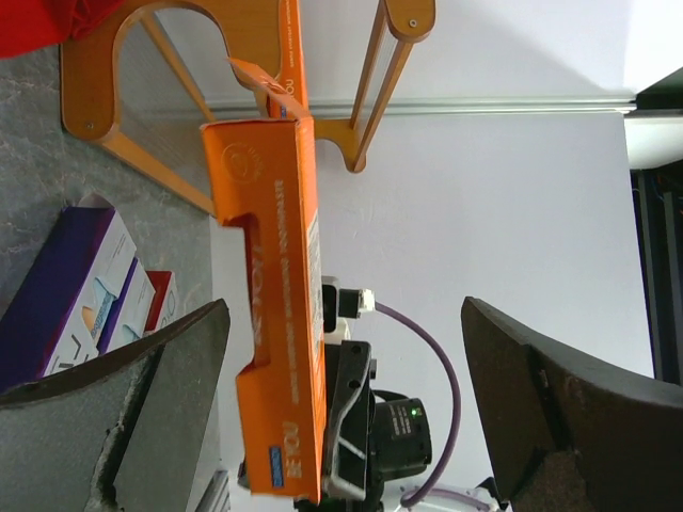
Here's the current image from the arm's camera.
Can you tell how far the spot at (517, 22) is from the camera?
66.4cm
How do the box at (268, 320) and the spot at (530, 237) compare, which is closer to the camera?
the box at (268, 320)
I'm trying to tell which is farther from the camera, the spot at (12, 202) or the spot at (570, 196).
the spot at (570, 196)
